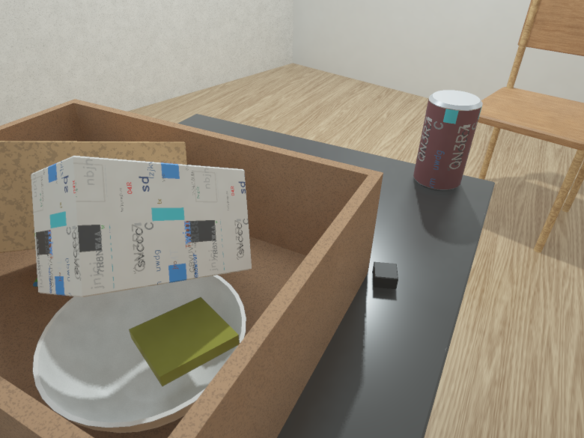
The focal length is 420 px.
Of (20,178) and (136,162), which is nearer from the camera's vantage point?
(136,162)

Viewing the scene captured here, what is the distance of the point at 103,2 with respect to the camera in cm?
242.0

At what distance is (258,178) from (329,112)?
2467 mm

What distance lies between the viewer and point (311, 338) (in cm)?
31.2

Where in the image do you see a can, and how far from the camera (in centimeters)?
(446, 138), 53.6 centimeters

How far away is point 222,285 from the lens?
35.7cm

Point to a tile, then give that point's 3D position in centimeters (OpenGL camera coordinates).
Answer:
(183, 340), at (-7.7, -8.6, -29.8)

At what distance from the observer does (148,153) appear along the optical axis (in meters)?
0.355

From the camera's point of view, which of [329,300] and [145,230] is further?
[329,300]

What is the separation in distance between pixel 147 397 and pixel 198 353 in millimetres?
73

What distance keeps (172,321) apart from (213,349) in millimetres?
47

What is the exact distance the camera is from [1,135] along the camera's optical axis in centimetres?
45.1

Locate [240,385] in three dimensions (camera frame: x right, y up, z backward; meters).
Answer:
(-0.026, -0.085, -0.214)

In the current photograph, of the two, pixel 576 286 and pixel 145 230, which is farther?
pixel 576 286

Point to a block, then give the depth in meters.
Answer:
(385, 275), 0.420 meters

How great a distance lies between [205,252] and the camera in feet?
0.966

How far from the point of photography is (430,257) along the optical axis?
46.7cm

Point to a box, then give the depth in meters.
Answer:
(135, 224), 0.257 meters

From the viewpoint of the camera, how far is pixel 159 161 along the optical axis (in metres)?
0.360

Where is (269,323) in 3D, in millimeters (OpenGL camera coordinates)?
(-12, -58, -235)

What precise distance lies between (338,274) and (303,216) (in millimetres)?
117
